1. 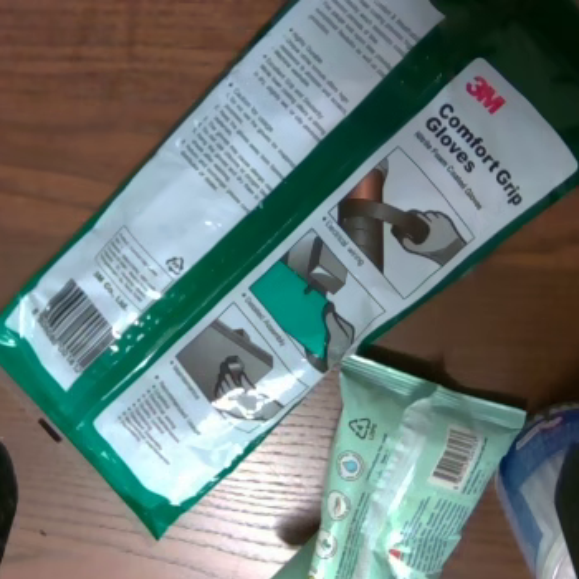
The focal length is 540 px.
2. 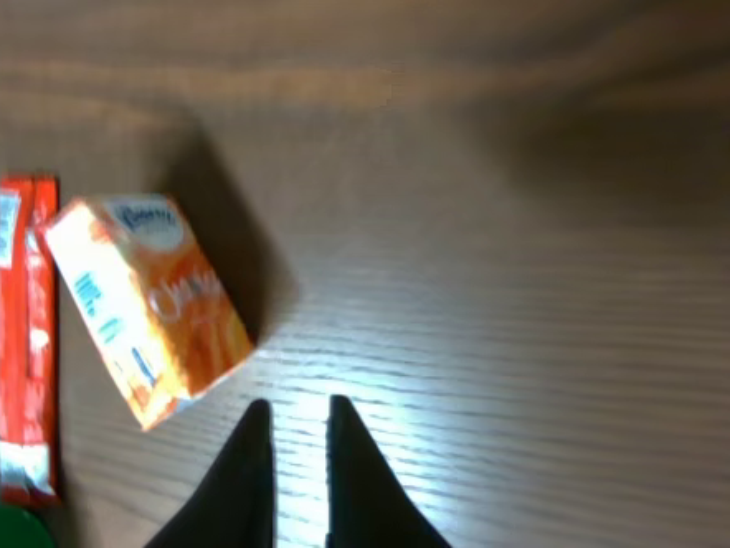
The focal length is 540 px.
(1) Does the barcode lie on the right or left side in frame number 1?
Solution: left
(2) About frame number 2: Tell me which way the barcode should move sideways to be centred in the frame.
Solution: right
